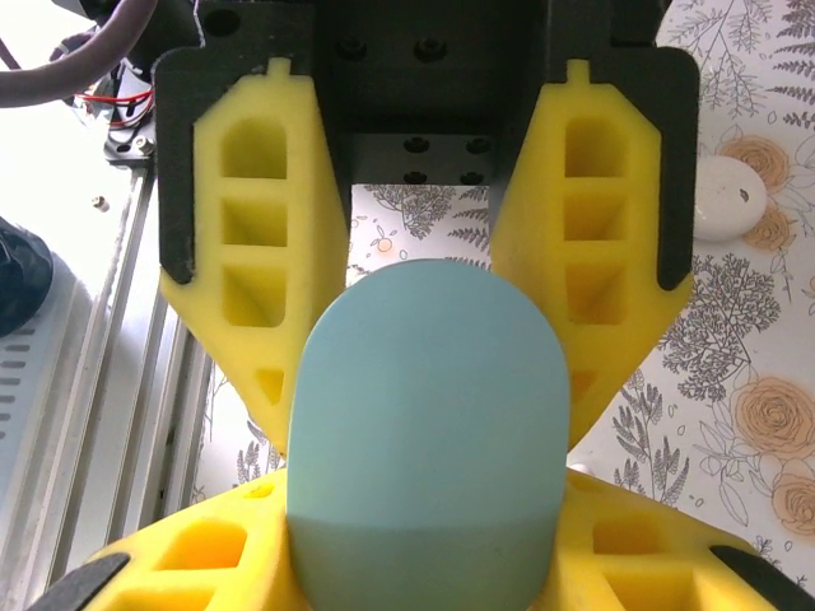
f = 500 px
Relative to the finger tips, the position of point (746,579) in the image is lower.
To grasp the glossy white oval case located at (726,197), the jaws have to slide right.
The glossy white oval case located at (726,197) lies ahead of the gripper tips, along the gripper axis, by 194 mm.
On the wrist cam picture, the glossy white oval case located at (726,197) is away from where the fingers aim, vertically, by 12 mm up.
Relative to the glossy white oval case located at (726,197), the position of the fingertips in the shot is lower.
